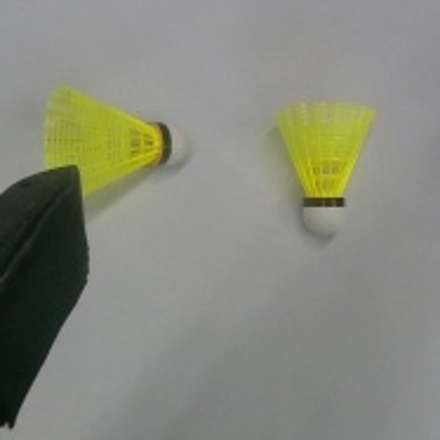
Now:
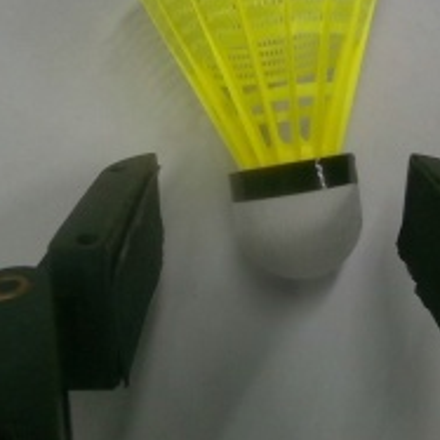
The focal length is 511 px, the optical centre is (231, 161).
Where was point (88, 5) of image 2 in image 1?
[255, 126]
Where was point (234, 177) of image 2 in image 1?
[304, 199]
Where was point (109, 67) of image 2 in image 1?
[262, 152]
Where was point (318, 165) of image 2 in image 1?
[333, 199]
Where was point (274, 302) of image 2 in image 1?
[309, 243]
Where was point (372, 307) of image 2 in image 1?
[342, 251]
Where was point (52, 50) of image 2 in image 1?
[243, 142]
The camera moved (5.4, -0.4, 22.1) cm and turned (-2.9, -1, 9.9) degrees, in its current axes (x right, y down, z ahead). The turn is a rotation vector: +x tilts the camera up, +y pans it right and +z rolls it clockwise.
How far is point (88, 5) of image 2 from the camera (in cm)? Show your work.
Same point in image 1: (255, 126)
Lens distortion: small
Without the rotation = (255, 126) rotated by (2.9, 1, -9.9) degrees = (255, 96)
Parallax in x = 255 − 88 = 167 px
Pixels from centre = 255 − 231 = 24 px
Depth = (focal length × move right − pixels from centre × move ahead) / parallax = (511 × 5.4 − 24 × 22.1) / 167 = (2759.4 − 530.4) / 167 = 2229 / 167 = 13.3 cm
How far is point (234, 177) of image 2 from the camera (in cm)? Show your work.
Same point in image 1: (304, 199)
Lens distortion: small
Without the rotation = (304, 199) rotated by (2.9, 1, -9.9) degrees = (316, 159)
Parallax in x = 316 − 234 = 82 px
Pixels from centre = 316 − 231 = 85 px
Depth = (focal length × move right − pixels from centre × move ahead) / parallax = (511 × 5.4 − 85 × 22.1) / 82 = (2759.4 − 1878.5) / 82 = 880.9 / 82 = 10.7 cm
